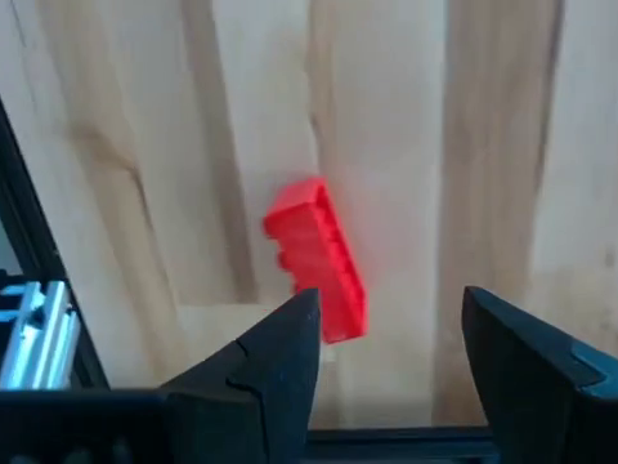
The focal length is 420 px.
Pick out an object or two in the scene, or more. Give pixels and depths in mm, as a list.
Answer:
- red brick (314, 262): 166 mm

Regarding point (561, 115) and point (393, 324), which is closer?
point (561, 115)

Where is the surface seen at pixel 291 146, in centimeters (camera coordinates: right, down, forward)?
(-0.7, -3.7, 18.3)

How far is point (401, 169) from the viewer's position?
7.09 inches

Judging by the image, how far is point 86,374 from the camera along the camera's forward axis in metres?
0.245

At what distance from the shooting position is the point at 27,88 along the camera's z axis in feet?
0.619

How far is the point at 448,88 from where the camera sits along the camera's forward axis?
6.45 inches

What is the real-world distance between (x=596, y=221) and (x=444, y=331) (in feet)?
0.296

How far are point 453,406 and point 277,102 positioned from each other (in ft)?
0.623

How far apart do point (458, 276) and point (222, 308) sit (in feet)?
0.401

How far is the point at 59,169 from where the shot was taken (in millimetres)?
202

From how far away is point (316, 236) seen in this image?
0.531 ft

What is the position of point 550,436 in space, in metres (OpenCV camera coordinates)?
(0.039, 0.033, 0.063)

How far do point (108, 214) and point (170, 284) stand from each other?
44mm

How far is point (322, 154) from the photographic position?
18.2 cm

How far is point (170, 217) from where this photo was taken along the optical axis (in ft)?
0.672

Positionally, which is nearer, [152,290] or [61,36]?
[61,36]

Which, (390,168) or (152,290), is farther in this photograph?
(152,290)
